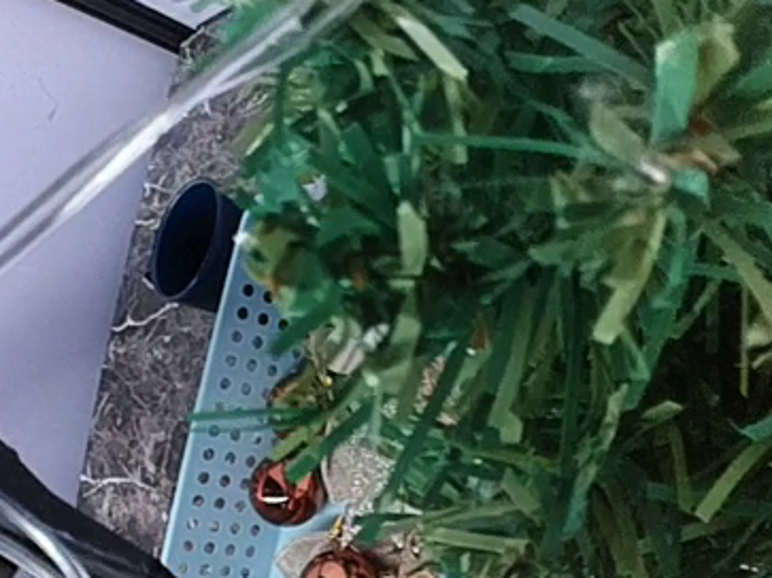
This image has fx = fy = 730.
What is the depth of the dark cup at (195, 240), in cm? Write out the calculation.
Real size ≈ 8.7 cm
Edge pixels: (179, 301), (210, 184)
Size in the image = sqrt((210 - 179)^2 + (301 - 184)^2) = 121 px
Depth = focal length * real size / size in the image = 730 * 8.7 / 121 = 52.5 cm
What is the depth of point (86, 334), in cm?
78.8
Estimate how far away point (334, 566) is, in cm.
37.9
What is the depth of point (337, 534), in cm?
41.2
